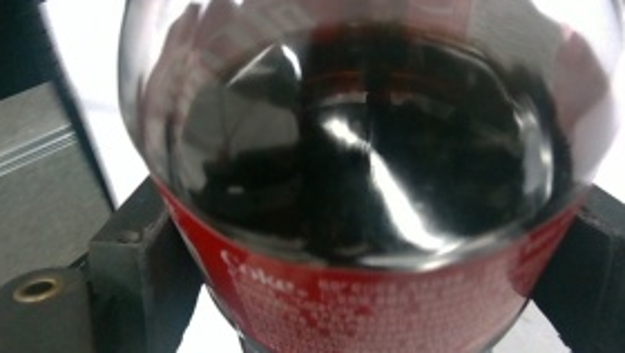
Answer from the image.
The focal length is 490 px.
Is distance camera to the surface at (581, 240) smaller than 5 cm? No.
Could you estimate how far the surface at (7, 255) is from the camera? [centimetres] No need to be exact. 115 cm.
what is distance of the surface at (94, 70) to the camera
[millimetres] 339 mm.
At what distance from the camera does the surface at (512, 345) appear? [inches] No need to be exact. 7 in.
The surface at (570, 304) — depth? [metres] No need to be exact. 0.08 m.
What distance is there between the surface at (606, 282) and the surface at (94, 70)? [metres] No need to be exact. 0.34 m.
